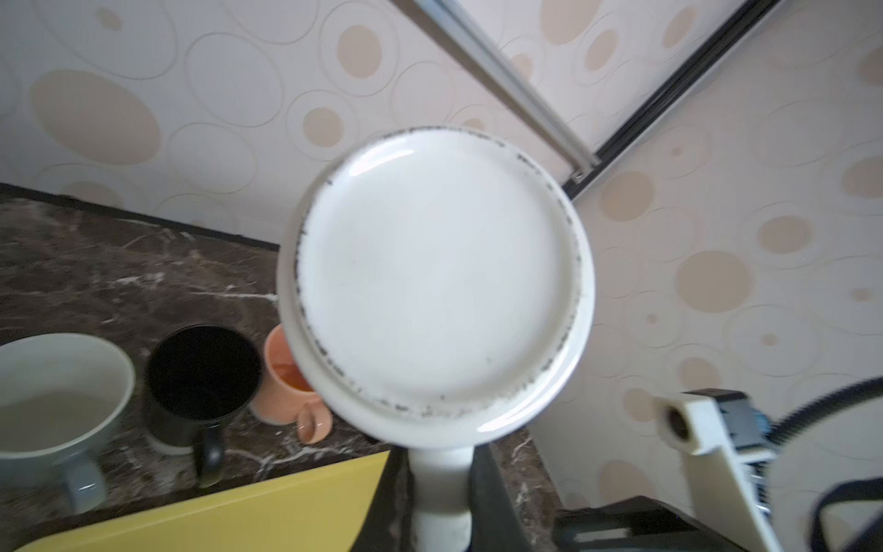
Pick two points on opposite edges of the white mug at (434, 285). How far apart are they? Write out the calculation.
True span ≈ 7.4 cm
Endpoints: (350, 153), (524, 424)
Span in the image = √((524 - 350)² + (424 - 153)²) = 322 px
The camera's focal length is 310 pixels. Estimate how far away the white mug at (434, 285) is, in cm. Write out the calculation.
Distance = focal length × true span / span in the image = 310 × 7.4 / 322 = 7.1 cm
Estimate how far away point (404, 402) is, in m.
0.066
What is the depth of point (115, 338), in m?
0.329
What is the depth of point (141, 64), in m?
0.344
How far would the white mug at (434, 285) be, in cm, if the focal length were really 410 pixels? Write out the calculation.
Distance = focal length × true span / span in the image = 410 × 7.4 / 322 = 9.4 cm
